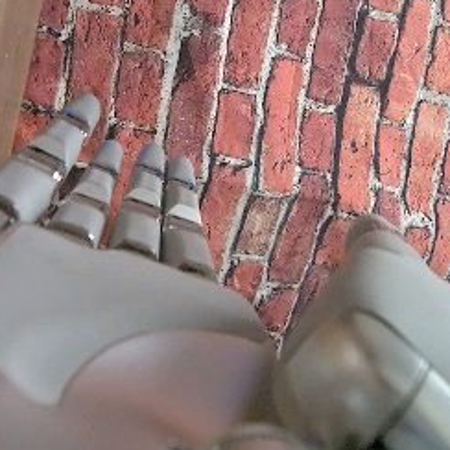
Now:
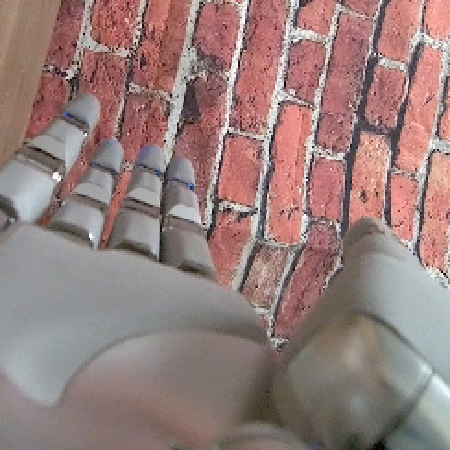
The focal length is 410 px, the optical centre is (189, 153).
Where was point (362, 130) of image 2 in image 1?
[352, 82]
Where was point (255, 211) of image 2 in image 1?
[249, 164]
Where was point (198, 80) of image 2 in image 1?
[192, 37]
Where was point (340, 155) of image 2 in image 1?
[331, 108]
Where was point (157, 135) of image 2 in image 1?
[153, 93]
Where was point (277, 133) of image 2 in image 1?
[270, 88]
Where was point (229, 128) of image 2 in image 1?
[223, 84]
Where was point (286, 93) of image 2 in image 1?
[279, 47]
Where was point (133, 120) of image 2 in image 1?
[129, 79]
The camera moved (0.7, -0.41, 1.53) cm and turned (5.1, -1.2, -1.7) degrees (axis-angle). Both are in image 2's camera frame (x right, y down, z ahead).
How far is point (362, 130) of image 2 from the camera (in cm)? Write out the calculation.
In image 1: (352, 82)
Lens distortion: small, but non-square pixels can throw off triangulation
Estimated depth ≈ 60.3 cm
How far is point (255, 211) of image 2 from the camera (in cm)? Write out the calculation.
In image 1: (249, 164)
Lens distortion: small
Corrected for the turn = (249, 164) rotated by (-5.1, 1.2, 1.7) degrees = (257, 203)
Disparity in y = 203 − 211 = -8 px, too small to triangulate
Estimated depth ≈ 54.8 cm
